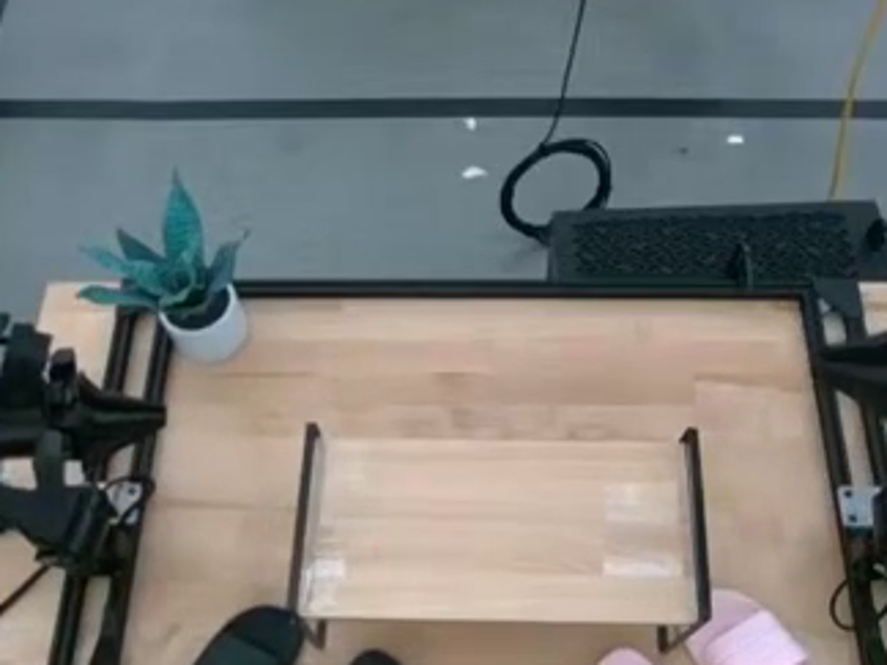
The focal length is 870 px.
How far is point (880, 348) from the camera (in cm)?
68.0
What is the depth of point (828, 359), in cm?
69.7
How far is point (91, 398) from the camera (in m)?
0.753
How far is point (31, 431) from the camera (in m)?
0.709
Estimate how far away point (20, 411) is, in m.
0.695
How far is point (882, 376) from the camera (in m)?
0.657
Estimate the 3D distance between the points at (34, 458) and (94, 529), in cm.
29.1
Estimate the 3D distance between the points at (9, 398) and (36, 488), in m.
0.081
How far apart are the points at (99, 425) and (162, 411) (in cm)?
6.3
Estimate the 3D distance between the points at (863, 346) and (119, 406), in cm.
62.3
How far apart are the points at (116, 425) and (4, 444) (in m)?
0.086
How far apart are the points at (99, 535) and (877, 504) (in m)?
0.830
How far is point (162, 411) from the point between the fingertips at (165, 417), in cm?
0.8
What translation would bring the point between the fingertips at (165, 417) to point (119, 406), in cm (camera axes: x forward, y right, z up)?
-0.7, -3.8, 1.0
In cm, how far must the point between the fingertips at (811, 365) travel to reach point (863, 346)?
4.1
